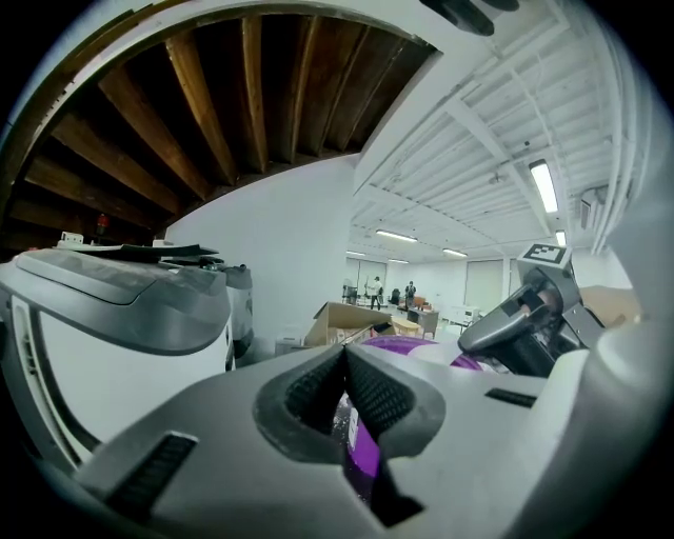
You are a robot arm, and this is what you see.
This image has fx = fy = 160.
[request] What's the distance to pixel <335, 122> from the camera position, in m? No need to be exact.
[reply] About 1.1 m from the camera.
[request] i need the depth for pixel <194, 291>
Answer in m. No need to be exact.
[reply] Roughly 0.2 m.
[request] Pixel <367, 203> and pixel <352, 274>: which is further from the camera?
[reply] Pixel <352, 274> is deeper.
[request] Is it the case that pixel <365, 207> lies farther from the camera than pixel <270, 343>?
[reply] Yes.
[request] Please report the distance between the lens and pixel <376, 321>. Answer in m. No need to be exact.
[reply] I'd say 1.2 m.
